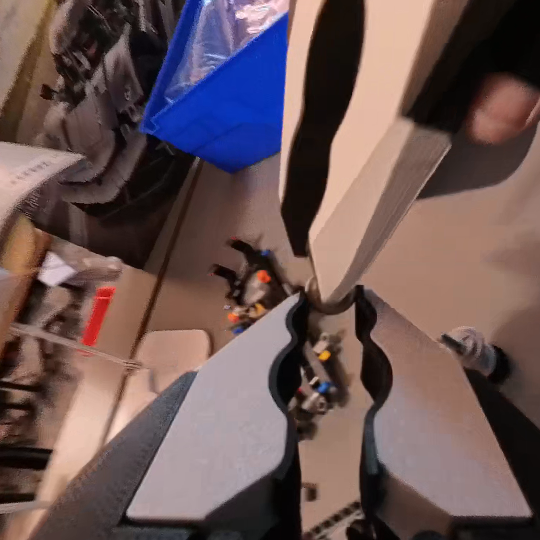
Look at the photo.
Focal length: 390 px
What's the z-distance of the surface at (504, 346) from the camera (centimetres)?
17.3 cm

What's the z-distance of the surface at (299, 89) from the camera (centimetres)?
12.3 cm

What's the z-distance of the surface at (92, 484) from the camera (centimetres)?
6.8 cm

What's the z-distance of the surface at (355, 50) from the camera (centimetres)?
11.8 cm

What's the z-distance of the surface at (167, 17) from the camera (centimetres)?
57.0 cm

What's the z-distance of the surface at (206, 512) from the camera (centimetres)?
6.0 cm

